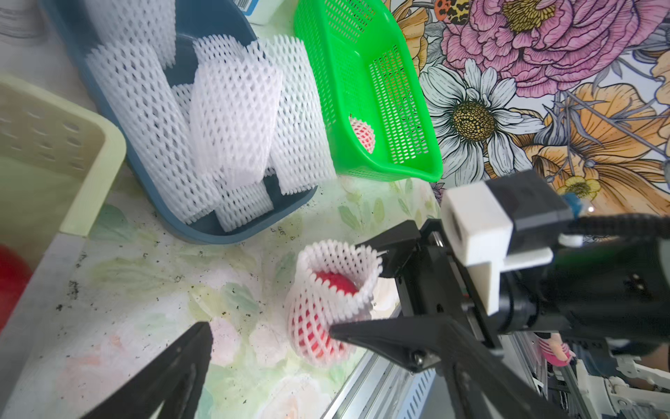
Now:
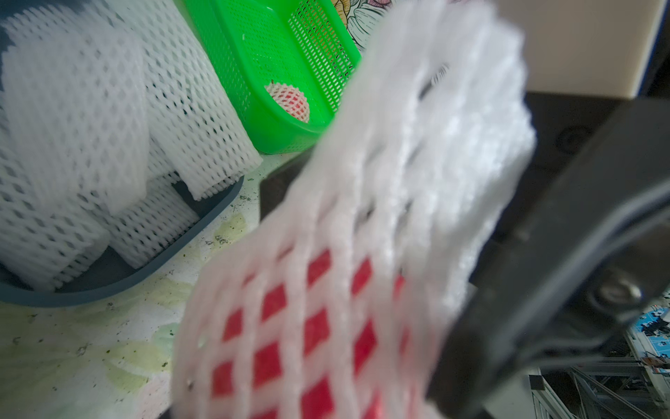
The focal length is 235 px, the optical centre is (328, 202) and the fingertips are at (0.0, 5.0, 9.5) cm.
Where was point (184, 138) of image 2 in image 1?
[288, 146]
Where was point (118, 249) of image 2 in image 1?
[219, 213]
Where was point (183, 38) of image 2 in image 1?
[306, 75]
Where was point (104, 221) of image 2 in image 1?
[219, 190]
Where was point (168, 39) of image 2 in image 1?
[297, 74]
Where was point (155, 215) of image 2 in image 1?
[248, 196]
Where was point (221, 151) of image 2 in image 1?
[310, 162]
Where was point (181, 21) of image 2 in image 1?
[307, 62]
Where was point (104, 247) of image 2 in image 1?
[213, 208]
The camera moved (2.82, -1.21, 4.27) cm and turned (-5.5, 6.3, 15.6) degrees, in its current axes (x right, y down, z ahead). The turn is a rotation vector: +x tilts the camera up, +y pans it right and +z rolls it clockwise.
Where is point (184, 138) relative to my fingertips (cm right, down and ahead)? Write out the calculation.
Match in image 1: (288, 146)
Lens distortion: small
Corrected for the turn = (288, 146) rotated by (5.5, -6.3, -15.6) degrees = (242, 137)
Shift in x = 242 - 184 = 58 px
Pixels from centre = 242 - 328 = -86 px
Depth = (focal length * move right - pixels from centre * move ahead) / shift = (235 * 2.82 - (-86) * 4.27) / 58 = (662.7 - (-367.22)) / 58 = 1029.92 / 58 = 17.8 cm
Right of the camera ~ -10.8 cm
Down from the camera ~ -4.5 cm
From the fingertips = (right, down, depth) - fingertips = (-10.8, -4.5, 17.8) - (0.0, 5.0, 9.5) = (-10.8, -9.5, 8.3) cm
Between the fingers? no
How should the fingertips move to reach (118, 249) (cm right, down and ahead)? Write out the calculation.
Match in image 1: (219, 213)
Lens distortion: small
Corrected for the turn = (219, 213) rotated by (5.5, -6.3, -15.6) degrees = (191, 225)
Shift in x = 191 - 118 = 73 px
Pixels from centre = 191 - 328 = -137 px
Depth = (focal length * move right - pixels from centre * move ahead) / shift = (235 * 2.82 - (-137) * 4.27) / 73 = (662.7 - (-584.99)) / 73 = 1247.69 / 73 = 17.1 cm
Right of the camera ~ -15.2 cm
Down from the camera ~ 3.2 cm
From the fingertips = (right, down, depth) - fingertips = (-15.2, 3.2, 17.1) - (0.0, 5.0, 9.5) = (-15.2, -1.8, 7.6) cm
Between the fingers? no
